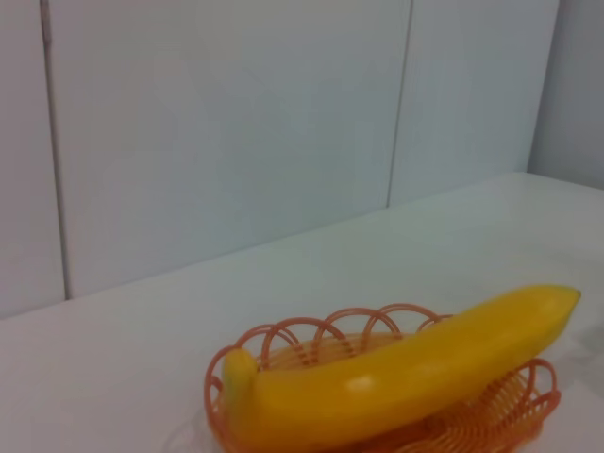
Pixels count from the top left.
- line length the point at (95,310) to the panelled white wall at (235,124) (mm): 187
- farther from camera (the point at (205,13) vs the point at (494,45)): point at (494,45)
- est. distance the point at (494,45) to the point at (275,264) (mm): 434
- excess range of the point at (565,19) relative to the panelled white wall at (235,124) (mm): 371
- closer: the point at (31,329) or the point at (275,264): point at (31,329)
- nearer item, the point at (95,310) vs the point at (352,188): point at (95,310)
